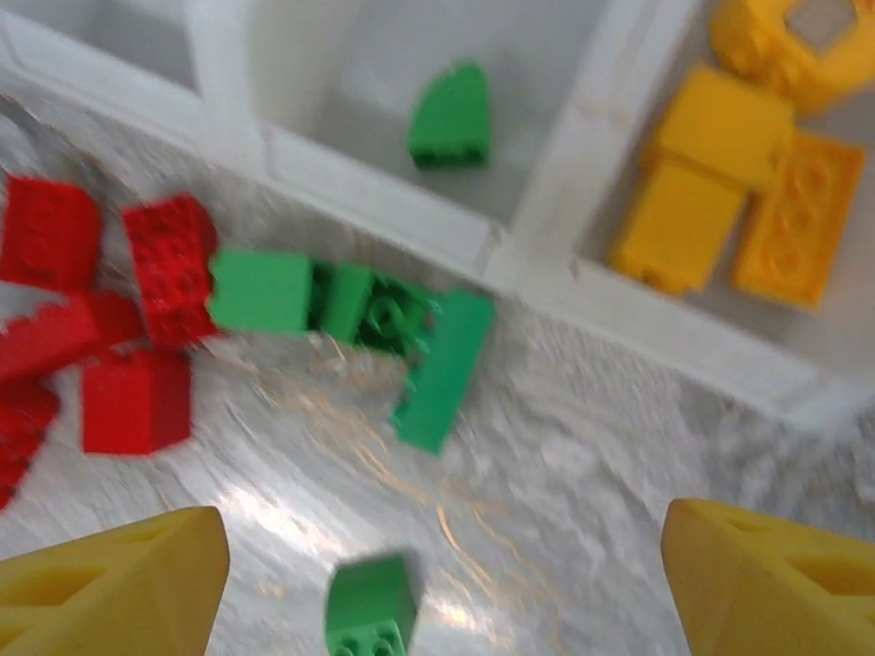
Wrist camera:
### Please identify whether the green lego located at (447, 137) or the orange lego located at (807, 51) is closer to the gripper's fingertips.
the green lego

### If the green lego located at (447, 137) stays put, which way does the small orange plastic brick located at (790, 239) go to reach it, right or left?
left

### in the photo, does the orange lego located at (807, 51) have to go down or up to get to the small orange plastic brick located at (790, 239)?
down

